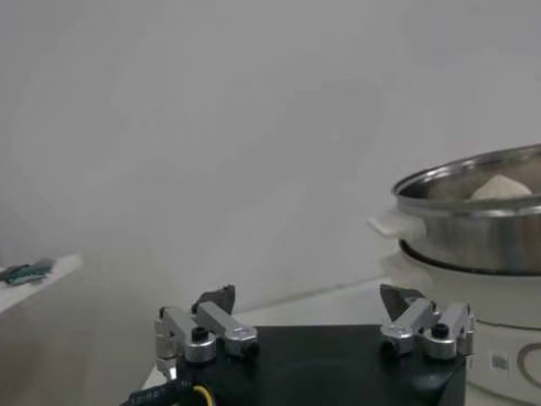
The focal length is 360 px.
What's the camera depth reading for the steamer at 529,222 in centimeters? Answer in JSON. Answer: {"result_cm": 29.3}
What's the camera depth reading for the point at 491,345 in centimeters? Answer in JSON. Answer: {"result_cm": 34.3}
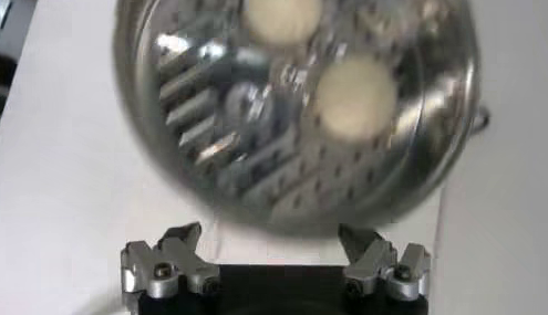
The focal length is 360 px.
What's the camera depth reading for the steamer at 228,163 in centimeters? Answer in JSON. Answer: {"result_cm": 33.5}
What's the camera depth reading for the point at 299,101 in centimeters? Answer in JSON. Answer: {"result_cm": 35.2}
